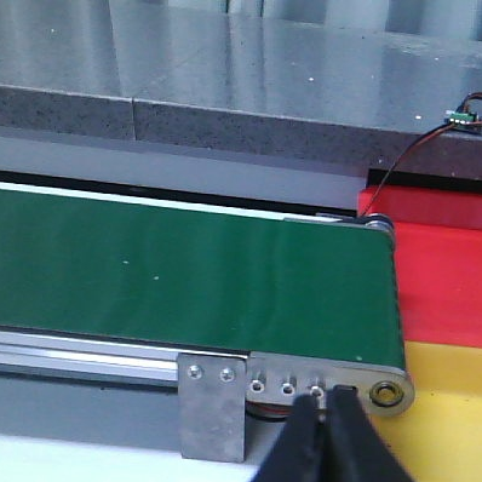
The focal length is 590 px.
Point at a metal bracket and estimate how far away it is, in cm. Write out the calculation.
Pixel: (211, 380)
Edge pixels: (179, 407), (244, 407)
Size in pixels = 244 − 179 = 65 px
Real size ≈ 3.3 cm
Depth = focal length × real size / size in pixels = 590 × 3.3 / 65 = 30.0 cm
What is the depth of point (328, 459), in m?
0.09
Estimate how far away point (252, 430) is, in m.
0.34
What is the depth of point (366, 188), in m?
0.58
